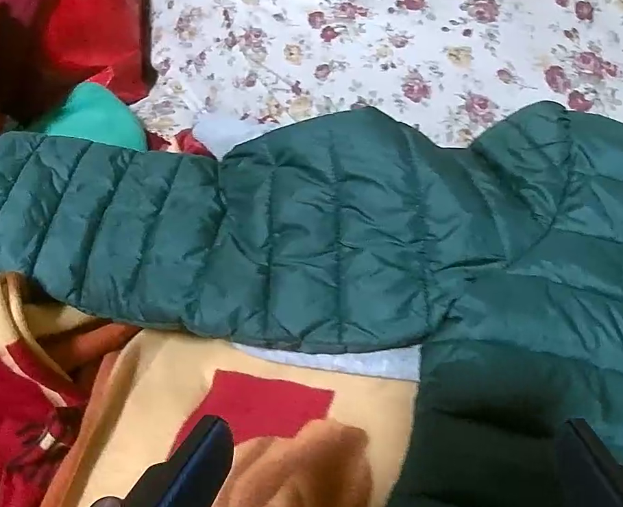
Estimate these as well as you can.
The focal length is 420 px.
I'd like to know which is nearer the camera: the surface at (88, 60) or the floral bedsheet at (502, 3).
the floral bedsheet at (502, 3)

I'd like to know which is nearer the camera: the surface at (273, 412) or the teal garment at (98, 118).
the surface at (273, 412)

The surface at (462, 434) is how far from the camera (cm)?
17.1 centimeters

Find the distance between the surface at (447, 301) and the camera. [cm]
22.6 centimeters

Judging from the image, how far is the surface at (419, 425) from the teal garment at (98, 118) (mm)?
423 millimeters

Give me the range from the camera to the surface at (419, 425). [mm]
184 millimeters

